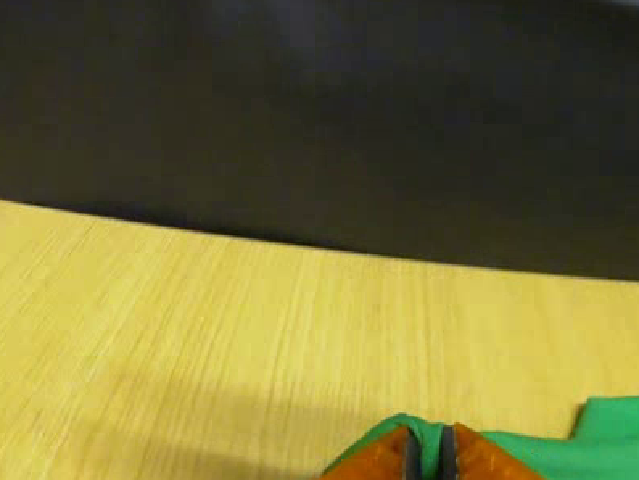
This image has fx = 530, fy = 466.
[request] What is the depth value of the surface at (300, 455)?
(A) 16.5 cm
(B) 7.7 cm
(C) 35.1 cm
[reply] (A)
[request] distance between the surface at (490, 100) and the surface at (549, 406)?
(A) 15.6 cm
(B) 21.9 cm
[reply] (A)
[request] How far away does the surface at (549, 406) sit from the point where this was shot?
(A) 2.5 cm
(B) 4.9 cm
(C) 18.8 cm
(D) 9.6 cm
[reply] (C)
